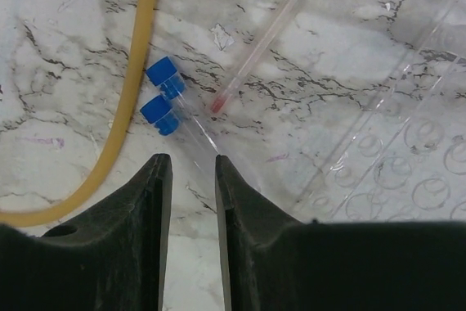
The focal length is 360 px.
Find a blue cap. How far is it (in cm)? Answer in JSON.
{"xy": [158, 112], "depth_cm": 16.6}
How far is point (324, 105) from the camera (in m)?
0.17
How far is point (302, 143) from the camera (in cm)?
17.4
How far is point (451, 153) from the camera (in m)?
0.17
